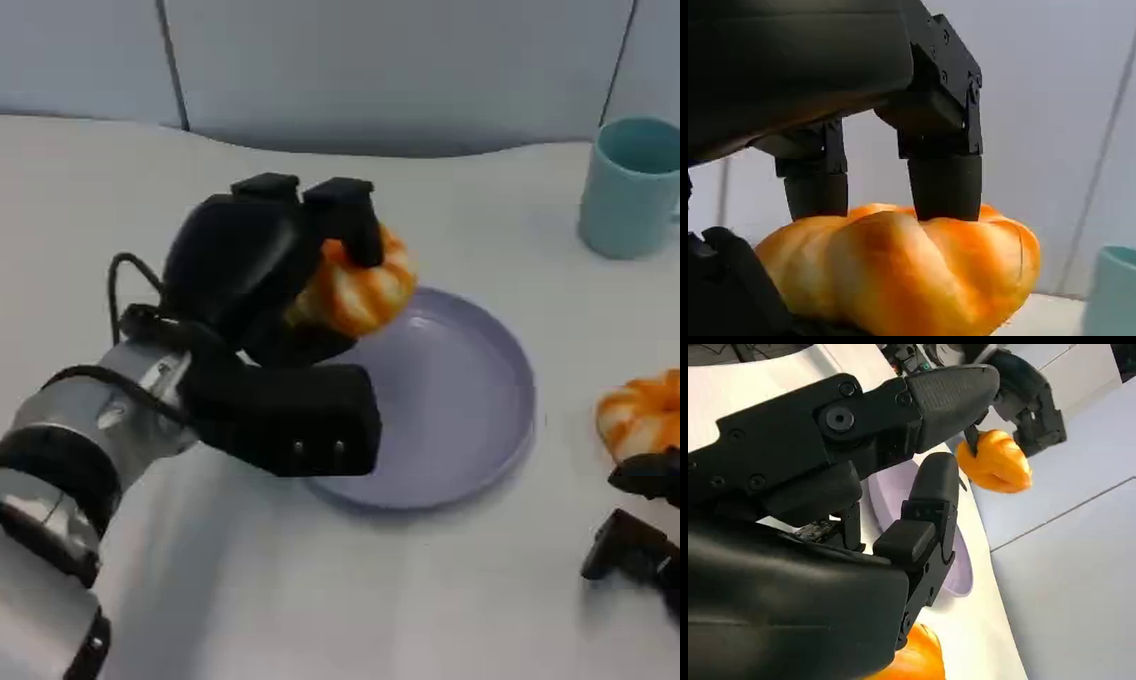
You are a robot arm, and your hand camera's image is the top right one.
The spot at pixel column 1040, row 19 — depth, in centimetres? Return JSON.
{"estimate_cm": 37.1}
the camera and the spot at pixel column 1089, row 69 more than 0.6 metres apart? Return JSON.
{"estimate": false}
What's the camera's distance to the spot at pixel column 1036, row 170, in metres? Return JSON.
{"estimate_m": 0.403}
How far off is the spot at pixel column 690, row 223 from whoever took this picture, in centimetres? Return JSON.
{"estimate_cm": 44.1}
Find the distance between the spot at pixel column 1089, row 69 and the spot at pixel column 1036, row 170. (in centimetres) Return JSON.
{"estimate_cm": 10.4}
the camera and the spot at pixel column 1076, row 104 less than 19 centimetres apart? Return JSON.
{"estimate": false}
